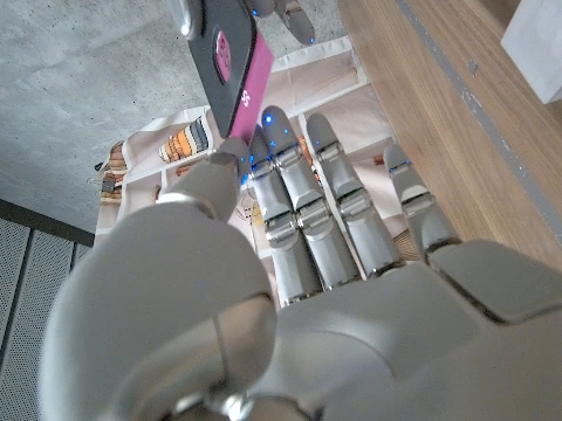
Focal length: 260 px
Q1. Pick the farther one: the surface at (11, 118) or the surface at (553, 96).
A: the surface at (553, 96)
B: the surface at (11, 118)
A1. B: the surface at (11, 118)

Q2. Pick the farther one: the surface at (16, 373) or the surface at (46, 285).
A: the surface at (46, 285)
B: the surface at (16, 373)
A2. A: the surface at (46, 285)

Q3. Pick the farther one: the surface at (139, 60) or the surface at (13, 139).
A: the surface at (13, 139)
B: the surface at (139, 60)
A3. A: the surface at (13, 139)

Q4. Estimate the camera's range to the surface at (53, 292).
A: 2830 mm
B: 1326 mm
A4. B: 1326 mm

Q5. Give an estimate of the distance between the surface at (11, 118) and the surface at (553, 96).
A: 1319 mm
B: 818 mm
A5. A: 1319 mm

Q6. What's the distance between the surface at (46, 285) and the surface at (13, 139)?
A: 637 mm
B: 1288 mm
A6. A: 637 mm

